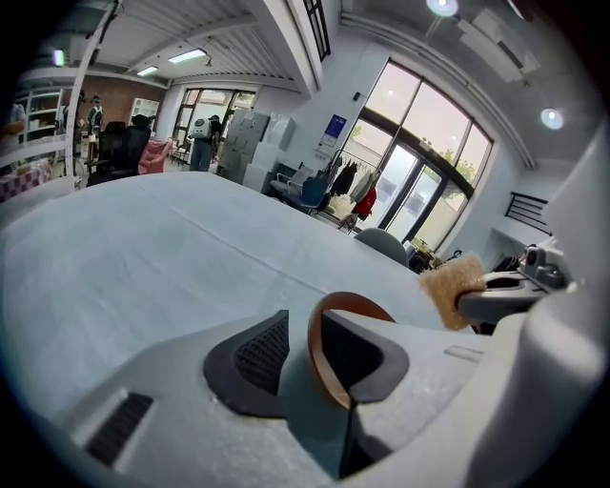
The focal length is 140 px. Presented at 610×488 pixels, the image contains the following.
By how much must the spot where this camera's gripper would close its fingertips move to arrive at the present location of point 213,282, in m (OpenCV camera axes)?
(-0.112, -0.005, 0.034)

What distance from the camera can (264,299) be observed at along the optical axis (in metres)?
0.157

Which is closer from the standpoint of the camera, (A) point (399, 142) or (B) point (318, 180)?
(B) point (318, 180)

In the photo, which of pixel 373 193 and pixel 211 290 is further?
pixel 373 193

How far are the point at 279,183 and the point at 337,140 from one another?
1.613 metres

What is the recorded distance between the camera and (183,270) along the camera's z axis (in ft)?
0.439

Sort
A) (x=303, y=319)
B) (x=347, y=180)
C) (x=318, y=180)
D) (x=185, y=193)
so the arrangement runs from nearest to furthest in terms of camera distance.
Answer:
1. (x=303, y=319)
2. (x=185, y=193)
3. (x=318, y=180)
4. (x=347, y=180)

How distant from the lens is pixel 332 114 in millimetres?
2470

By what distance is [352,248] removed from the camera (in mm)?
405

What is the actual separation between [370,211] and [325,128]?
2.037 meters

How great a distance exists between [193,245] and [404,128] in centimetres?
423.2

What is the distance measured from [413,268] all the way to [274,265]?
3.556 metres

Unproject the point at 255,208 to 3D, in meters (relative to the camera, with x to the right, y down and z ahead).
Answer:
(-0.128, -0.082, 0.357)

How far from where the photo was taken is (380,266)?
0.387 m

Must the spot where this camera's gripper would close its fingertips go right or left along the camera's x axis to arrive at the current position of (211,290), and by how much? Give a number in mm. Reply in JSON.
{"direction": "left", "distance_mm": 110}

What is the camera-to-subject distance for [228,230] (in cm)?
23.3

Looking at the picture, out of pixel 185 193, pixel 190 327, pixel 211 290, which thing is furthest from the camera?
pixel 185 193

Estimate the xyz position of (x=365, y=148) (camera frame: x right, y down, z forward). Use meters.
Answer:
(1.370, -2.094, 2.810)

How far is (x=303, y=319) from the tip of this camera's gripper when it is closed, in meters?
0.061

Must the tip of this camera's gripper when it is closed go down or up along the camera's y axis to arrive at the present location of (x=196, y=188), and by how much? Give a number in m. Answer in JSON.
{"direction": "up", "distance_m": 0.188}

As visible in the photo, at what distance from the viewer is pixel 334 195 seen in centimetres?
296.6

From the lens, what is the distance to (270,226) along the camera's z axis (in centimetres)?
30.8

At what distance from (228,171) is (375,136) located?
3443 mm

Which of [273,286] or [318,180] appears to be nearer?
[273,286]

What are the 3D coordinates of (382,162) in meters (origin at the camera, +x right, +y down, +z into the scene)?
(1.783, -1.789, 2.847)

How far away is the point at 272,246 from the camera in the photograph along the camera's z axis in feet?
0.822

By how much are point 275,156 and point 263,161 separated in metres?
0.276
